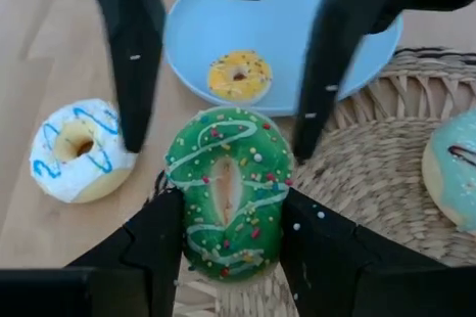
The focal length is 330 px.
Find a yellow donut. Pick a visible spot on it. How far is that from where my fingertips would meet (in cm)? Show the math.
Where the fingertips would meet: pixel (224, 194), depth ≈ 11.0 cm
Yellow donut: pixel (239, 78), depth ≈ 24.1 cm
Ahead = object depth - fingertip depth = 24.1 - 11.0 = 13.1 cm
Right of the fingertips ≈ 2.3 cm
Down from the fingertips ≈ -6.2 cm
Straight-line distance = √(ahead² + right² + down²) = √(13.1² + 2.3² + (-6.2)²) = 14.7 cm
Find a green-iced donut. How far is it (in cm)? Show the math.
Location: (228, 157)
Edges: (209, 277), (238, 108)
Size in the image = √((238 - 209)² + (277 - 108)²) = 171 px
True size ≈ 4.7 cm
Depth = focal length × true size / size in the image = 330 × 4.7 / 171 = 9.1 cm
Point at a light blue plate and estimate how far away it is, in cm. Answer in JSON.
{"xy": [217, 26], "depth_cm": 28.6}
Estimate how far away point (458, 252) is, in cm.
18.0
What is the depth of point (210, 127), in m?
0.094
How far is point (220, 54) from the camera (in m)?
0.272
